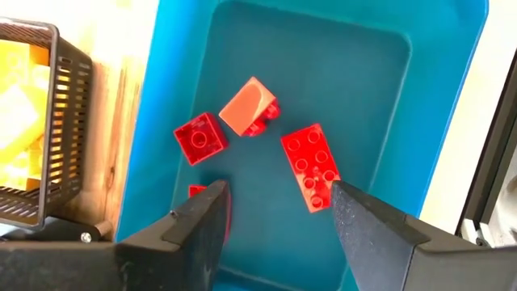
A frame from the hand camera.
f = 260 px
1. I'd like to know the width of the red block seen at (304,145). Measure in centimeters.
3.1 cm
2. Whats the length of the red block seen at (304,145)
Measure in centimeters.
6.1 cm
